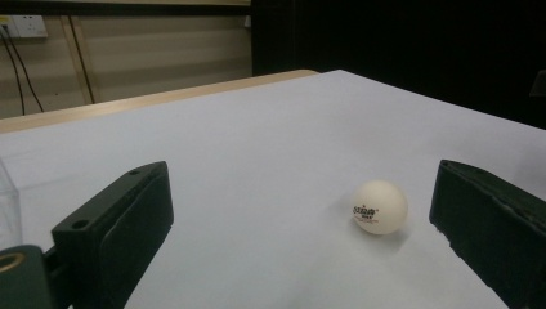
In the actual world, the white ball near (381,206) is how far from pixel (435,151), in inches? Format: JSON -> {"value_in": 7}
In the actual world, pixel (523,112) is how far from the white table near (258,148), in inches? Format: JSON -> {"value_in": 31}
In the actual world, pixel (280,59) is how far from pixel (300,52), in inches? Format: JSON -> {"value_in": 5}
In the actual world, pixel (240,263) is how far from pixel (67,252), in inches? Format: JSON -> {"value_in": 6}
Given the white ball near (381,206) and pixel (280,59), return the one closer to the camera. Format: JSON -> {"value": "white ball near (381,206)"}
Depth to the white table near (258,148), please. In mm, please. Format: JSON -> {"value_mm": 308}
